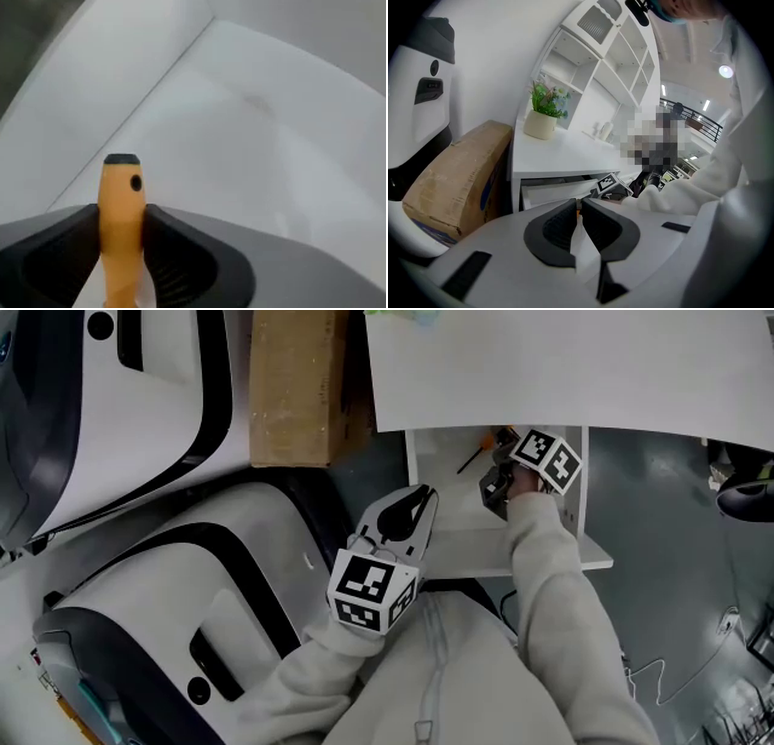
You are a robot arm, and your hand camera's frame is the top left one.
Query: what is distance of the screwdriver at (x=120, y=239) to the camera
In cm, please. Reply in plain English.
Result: 10.0 cm, roughly.
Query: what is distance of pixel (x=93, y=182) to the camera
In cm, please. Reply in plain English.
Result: 13.2 cm, roughly.
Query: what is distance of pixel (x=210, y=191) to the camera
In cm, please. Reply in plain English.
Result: 11.1 cm, roughly.
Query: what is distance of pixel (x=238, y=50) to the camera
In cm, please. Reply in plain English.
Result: 12.2 cm, roughly.
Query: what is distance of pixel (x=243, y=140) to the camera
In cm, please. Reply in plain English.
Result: 11.1 cm, roughly.
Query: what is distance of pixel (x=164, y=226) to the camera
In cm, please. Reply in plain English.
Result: 8.9 cm, roughly.
